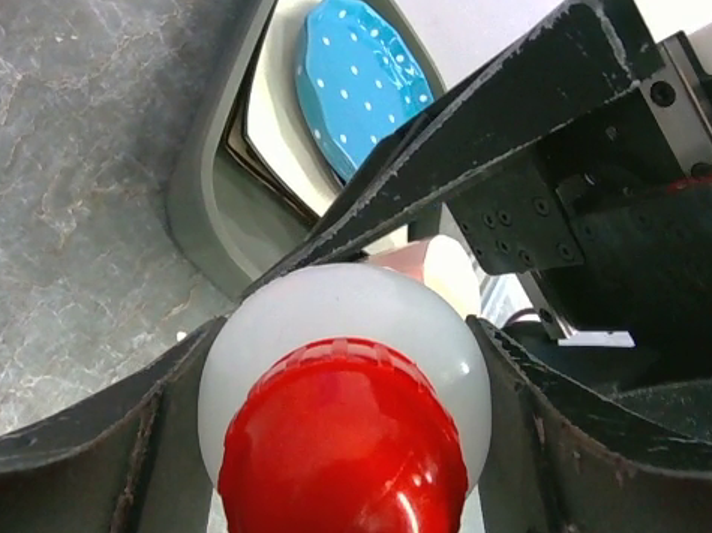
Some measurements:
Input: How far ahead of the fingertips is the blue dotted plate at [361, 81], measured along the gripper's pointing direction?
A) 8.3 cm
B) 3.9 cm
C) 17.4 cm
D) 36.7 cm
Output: D) 36.7 cm
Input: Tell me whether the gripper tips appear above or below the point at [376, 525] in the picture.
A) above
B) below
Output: A) above
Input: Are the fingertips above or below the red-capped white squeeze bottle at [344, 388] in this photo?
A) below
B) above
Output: B) above
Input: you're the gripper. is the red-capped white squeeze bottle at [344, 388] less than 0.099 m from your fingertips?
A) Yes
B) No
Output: A) Yes
